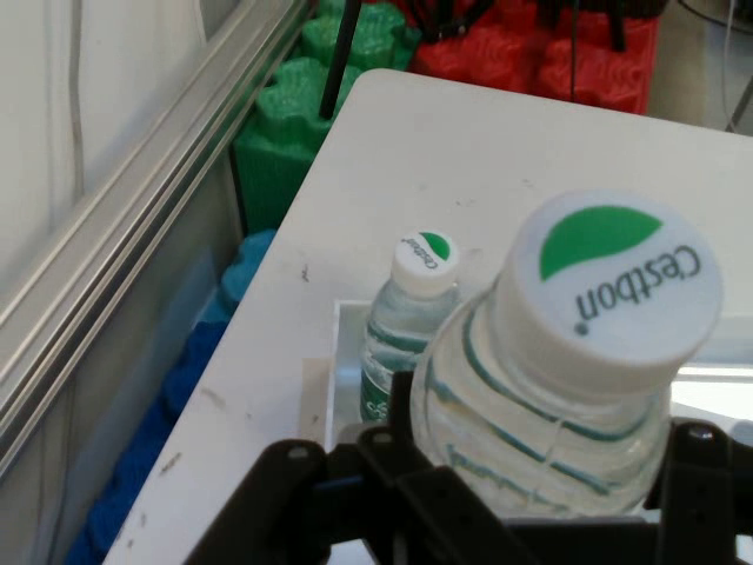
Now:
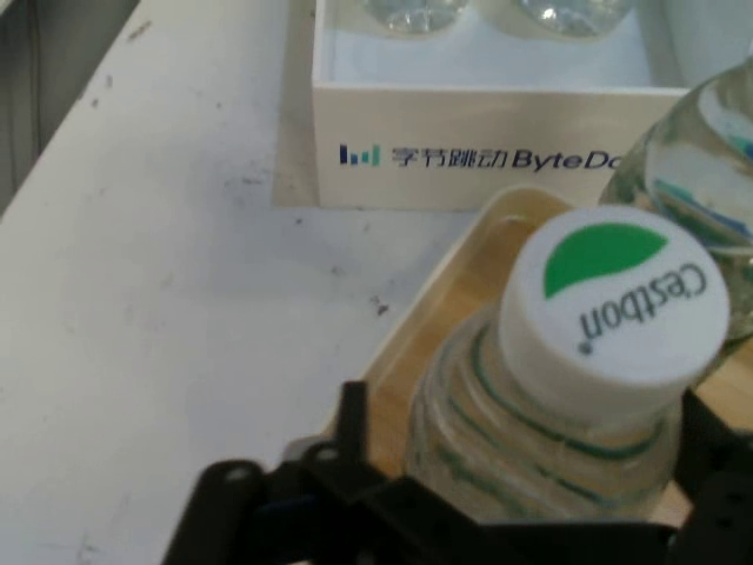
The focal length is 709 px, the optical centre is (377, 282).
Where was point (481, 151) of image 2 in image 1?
out of view
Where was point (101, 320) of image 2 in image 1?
out of view
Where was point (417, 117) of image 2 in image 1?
out of view
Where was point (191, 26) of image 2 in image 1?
[213, 458]
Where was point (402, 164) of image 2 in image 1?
out of view
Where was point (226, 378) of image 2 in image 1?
out of view
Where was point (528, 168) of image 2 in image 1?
out of view
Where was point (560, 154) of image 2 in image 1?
out of view
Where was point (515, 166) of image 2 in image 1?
out of view
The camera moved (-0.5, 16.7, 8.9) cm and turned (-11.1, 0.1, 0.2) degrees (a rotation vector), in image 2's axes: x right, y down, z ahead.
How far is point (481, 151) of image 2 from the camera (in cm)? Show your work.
In image 1: out of view, so can't triangulate
Estimated depth ≈ 30.6 cm
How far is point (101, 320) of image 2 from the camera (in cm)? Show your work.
In image 1: out of view, so can't triangulate
Estimated depth ≈ 31.4 cm
